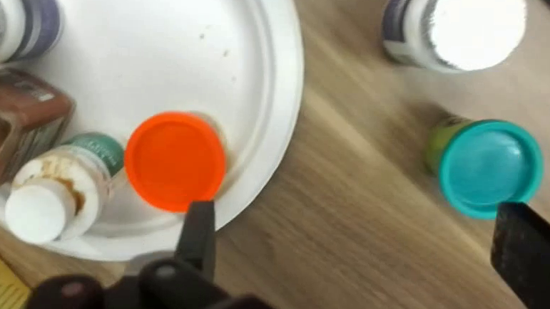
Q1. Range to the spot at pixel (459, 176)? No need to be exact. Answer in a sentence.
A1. The z-distance from the camera to the spot at pixel (459, 176) is 27 centimeters.

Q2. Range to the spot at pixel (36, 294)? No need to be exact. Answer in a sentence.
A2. The z-distance from the camera to the spot at pixel (36, 294) is 10 centimeters.

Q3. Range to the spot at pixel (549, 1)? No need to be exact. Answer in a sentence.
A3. The z-distance from the camera to the spot at pixel (549, 1) is 137 centimeters.

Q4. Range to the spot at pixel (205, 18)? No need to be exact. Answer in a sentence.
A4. The z-distance from the camera to the spot at pixel (205, 18) is 30 centimeters.

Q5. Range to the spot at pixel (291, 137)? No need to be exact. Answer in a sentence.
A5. The z-distance from the camera to the spot at pixel (291, 137) is 32 centimeters.

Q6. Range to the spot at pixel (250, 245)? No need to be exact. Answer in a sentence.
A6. The z-distance from the camera to the spot at pixel (250, 245) is 33 centimeters.

